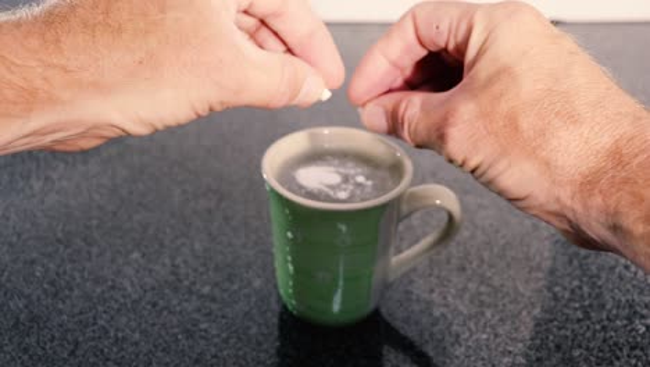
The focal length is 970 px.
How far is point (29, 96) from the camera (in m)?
0.51
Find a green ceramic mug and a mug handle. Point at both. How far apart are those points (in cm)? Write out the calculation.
Green ceramic mug: pixel (346, 232), depth ~ 52.4 cm
Mug handle: pixel (432, 239), depth ~ 57.4 cm
Gap in the image plane ~ 5.2 cm
Depth gap = 57.4 - 52.4 = 5.0 cm
Straight-line distance = sqrt(gap in the image plane**2 + depth gap**2) = sqrt(5.2**2 + 5.0**2) = 7.2 cm
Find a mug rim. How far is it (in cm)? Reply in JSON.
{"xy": [339, 206], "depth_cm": 51.1}
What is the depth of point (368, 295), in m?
0.56
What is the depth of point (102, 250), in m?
0.63
